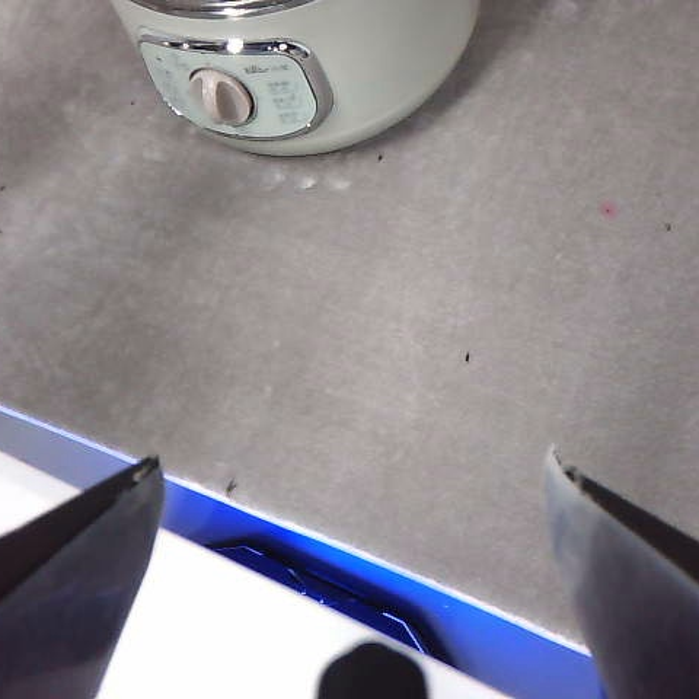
Query: With depth held fixed, what translation aligns the gripper with the pot at (383, 88)? Measure in centimetres. Number only. Count right and up as positive.
Result: (1.2, 7.4)
Query: camera to the pot at (383, 88) distance pls
Measure in centimetres. Number only.
Result: 41.0
